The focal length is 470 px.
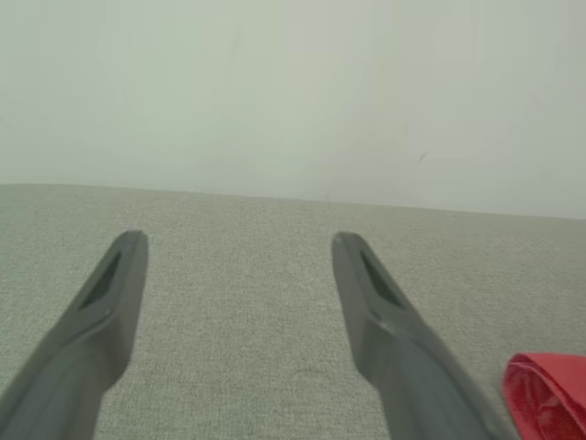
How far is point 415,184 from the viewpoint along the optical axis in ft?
2.272

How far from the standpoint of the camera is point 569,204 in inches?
28.76

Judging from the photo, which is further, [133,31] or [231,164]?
[231,164]

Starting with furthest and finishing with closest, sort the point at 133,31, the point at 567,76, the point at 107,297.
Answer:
1. the point at 567,76
2. the point at 133,31
3. the point at 107,297

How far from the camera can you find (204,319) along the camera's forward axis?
0.288 metres

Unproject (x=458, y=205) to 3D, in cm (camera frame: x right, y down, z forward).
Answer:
(24.0, -2.1, 71.5)

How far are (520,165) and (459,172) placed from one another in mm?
86

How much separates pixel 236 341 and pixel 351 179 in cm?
44.1

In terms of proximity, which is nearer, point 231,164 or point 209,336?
point 209,336

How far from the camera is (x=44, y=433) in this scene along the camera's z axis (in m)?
0.058

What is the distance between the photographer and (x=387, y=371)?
8.3 centimetres

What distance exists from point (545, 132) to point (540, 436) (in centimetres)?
53.8

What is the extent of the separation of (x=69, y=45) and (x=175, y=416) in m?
0.516

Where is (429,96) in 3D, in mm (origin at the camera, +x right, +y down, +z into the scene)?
(178, -163, 640)

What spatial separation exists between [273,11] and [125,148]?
265 mm

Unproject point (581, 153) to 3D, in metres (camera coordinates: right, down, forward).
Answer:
(0.400, -0.093, 0.696)

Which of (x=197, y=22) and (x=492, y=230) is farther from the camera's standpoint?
(x=197, y=22)

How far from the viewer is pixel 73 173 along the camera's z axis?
2.055 feet

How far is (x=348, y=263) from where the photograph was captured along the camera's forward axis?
4.01 inches

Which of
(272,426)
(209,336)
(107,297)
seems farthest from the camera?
(209,336)

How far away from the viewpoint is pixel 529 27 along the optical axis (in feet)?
2.016

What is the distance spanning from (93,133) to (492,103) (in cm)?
54.0

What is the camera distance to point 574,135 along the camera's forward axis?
26.93 inches
